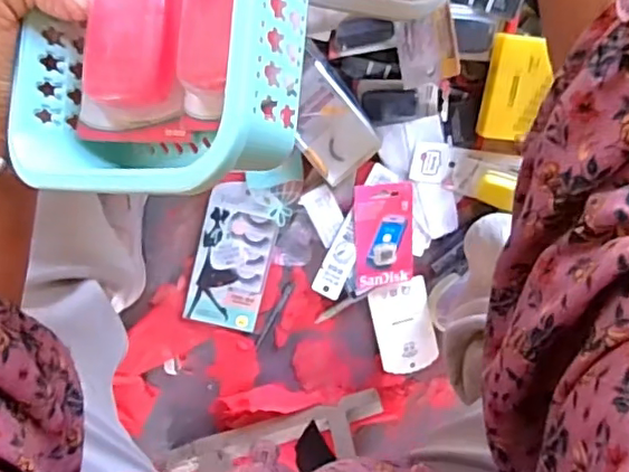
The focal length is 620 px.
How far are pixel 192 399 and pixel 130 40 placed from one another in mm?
651

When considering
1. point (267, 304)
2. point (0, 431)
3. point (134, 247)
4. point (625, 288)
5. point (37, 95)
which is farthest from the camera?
point (267, 304)

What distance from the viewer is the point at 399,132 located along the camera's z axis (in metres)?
0.735

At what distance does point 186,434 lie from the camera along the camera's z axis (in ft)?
2.739

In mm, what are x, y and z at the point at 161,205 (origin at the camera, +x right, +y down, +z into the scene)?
(-196, -39, 794)

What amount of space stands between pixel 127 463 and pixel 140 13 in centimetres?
32.8

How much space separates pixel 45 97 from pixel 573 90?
0.717 feet

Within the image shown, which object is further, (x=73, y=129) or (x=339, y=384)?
(x=339, y=384)

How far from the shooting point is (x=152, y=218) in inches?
31.31

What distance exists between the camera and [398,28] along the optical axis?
0.681 meters

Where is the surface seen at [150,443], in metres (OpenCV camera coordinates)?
(-0.219, 0.277, 0.831)

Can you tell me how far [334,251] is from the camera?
75.2 centimetres

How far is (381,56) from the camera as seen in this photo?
714 mm

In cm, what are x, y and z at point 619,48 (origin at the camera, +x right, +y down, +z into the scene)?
(11.8, -7.2, 24.0)

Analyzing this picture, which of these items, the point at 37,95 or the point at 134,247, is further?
the point at 134,247

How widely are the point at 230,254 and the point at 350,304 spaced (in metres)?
0.166

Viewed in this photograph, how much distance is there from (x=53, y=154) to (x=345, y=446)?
628 millimetres

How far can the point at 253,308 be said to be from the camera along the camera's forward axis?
2.590 ft

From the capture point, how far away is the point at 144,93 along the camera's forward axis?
0.256 m

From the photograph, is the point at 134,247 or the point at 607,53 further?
the point at 134,247

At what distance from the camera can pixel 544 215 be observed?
0.897ft

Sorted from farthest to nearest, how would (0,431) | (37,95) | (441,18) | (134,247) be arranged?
1. (134,247)
2. (441,18)
3. (0,431)
4. (37,95)

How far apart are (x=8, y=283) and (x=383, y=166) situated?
1.697ft
